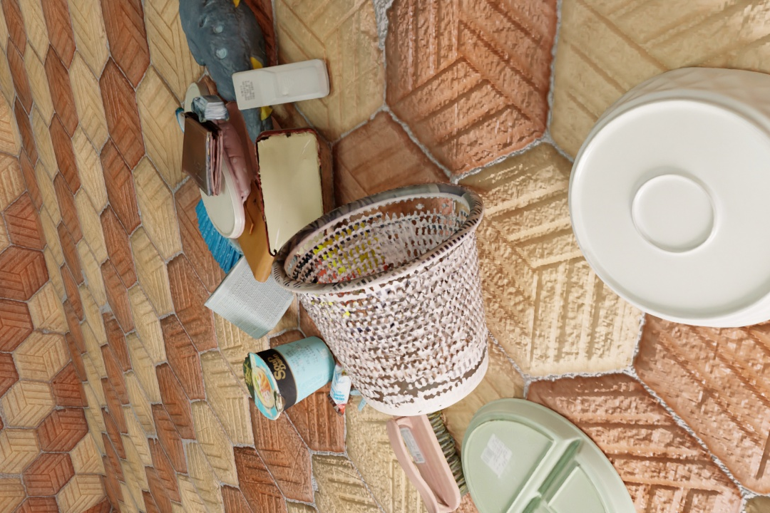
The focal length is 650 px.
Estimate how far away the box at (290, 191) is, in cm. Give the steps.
Opposite edges: (266, 131), (277, 252)
True size ≈ 16.3 cm
Size in pixels = √((277 - 266)² + (252 - 131)²) = 121 px
Distance from the camera = focal length · true size / size in pixels = 650 · 16.3 / 121 = 87.6 cm
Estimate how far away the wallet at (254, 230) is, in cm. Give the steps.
Opposite edges: (251, 185), (268, 278)
True size ≈ 14.6 cm
Size in pixels = √((268 - 251)² + (278 - 185)²) = 95 px
Distance from the camera = focal length · true size / size in pixels = 650 · 14.6 / 95 = 99.9 cm
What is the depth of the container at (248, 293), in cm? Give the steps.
Opposite edges: (222, 280), (279, 321)
True size ≈ 11.6 cm
Size in pixels = √((279 - 222)² + (321 - 280)²) = 70 px
Distance from the camera = focal length · true size / size in pixels = 650 · 11.6 / 70 = 107.7 cm
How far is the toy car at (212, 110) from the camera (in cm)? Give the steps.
Opposite edges: (191, 108), (226, 108)
True size ≈ 5.2 cm
Size in pixels = 226 - 191 = 35 px
Distance from the camera = focal length · true size / size in pixels = 650 · 5.2 / 35 = 96.6 cm
